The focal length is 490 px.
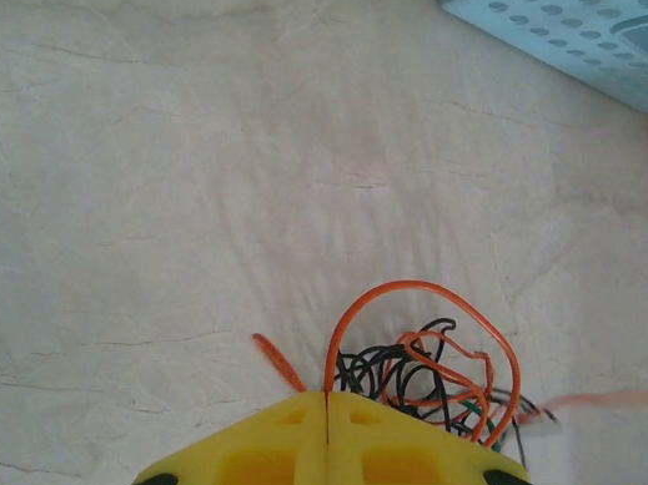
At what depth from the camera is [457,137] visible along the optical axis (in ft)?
0.75

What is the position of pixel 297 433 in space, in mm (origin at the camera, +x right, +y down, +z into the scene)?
(-4, 29, 75)

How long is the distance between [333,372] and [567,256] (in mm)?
166

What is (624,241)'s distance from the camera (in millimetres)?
315

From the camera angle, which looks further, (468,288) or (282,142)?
(468,288)

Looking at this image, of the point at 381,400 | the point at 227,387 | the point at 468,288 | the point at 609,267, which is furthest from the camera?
the point at 609,267

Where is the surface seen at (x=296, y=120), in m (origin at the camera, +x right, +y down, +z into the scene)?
(-0.010, -0.046, 0.184)

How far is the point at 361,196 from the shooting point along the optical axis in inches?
7.97

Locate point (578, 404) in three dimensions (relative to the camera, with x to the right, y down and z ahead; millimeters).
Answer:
(155, 99, 298)

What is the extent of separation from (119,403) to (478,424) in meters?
0.17

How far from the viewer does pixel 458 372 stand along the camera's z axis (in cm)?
24.0

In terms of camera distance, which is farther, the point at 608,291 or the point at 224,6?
the point at 608,291

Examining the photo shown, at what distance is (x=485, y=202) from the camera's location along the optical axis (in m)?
0.24

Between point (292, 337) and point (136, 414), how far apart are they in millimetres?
61

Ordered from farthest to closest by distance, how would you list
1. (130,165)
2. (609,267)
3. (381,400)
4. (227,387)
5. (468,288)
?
(609,267), (468,288), (381,400), (227,387), (130,165)

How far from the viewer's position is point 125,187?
6.07 inches

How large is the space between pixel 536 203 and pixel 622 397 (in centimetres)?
16.2

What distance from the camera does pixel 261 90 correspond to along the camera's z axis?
176 millimetres

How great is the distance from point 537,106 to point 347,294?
15.1 centimetres

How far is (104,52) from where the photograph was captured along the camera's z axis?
0.15 metres

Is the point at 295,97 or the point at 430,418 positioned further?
the point at 430,418

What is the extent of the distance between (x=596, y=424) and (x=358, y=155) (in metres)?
0.24

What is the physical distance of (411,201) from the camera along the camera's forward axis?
21.7cm
